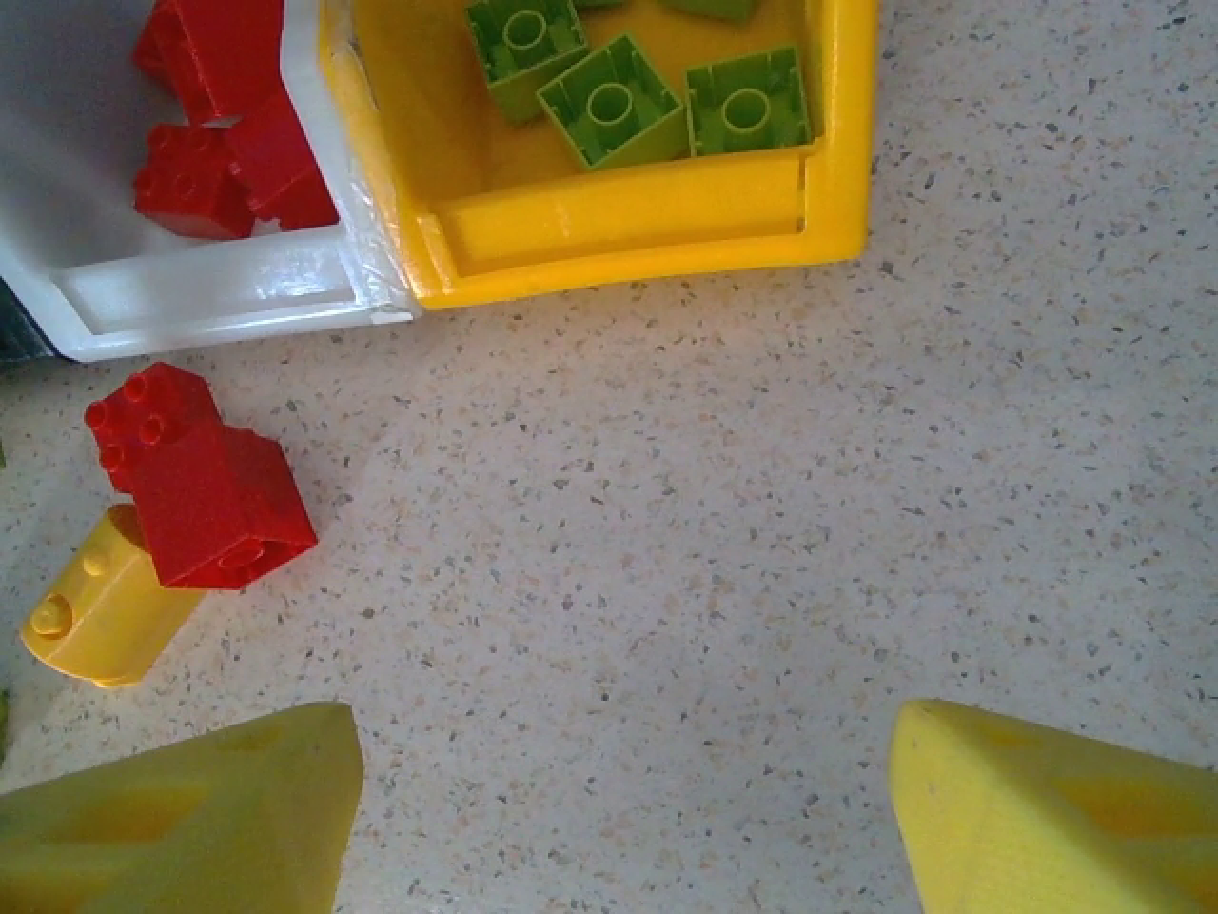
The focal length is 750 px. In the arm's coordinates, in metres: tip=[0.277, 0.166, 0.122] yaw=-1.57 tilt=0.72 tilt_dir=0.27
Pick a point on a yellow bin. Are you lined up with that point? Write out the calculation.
Yellow bin: at (627, 219)
Spot straight below the gripper: (715, 686)
Error right in the picture ≈ -0.013 m
Error up in the picture ≈ 0.113 m
Picture right, in the arm's axes = (cos(yaw), sin(yaw)) = (cos(-1.57), sin(-1.57)) = (0.001, -1.000)
Picture up, in the arm's axes = (-sin(yaw), cos(yaw)) = (1.000, 0.001)
Move = error right * picture right + error up * picture up = -0.013 * (0.001, -1.000) + 0.113 * (1.000, 0.001) = (0.113, 0.013) m
Target = tip + move = (0.277, 0.166) + (0.113, 0.013) = (0.390, 0.179) m
Distance to move = sqrt(0.113^2 + 0.013^2) = 0.114 m
Lined up (within 0.02 m)? 0.114 >= 0.02, so no
